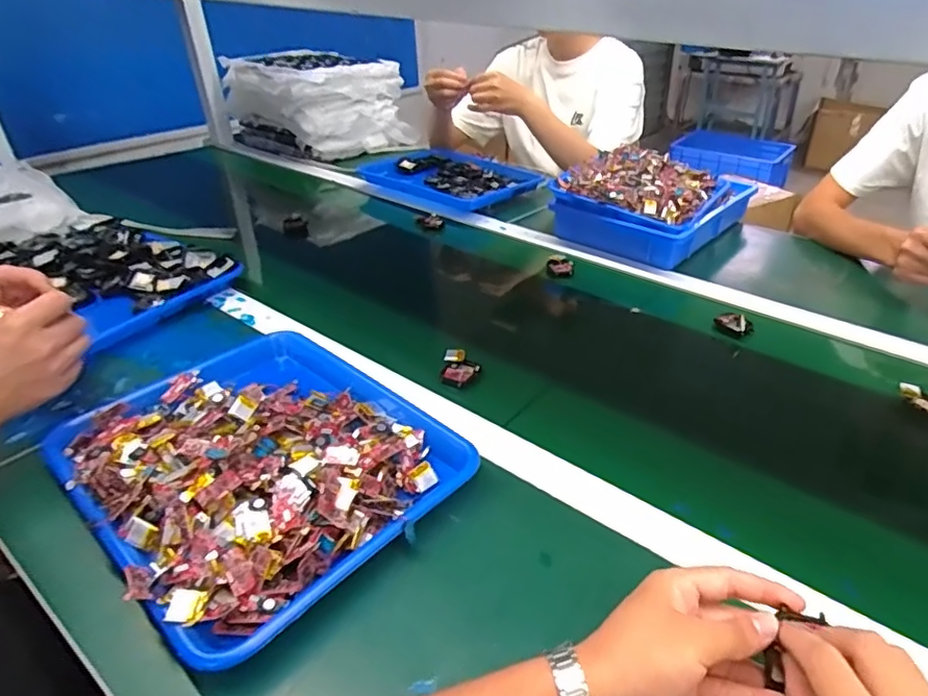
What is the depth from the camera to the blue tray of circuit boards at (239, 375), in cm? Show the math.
Edge pixels: (167, 645), (469, 442)
Real span across the line of sight ≈ 32.7 cm
Apparent span = √((469 − 167)² + (645 − 442)²) = 364 px
Focal length ≈ 580 px
Depth = focal length × real span ÷ apparent span = 580 × 32.7 ÷ 364 = 52.1 cm
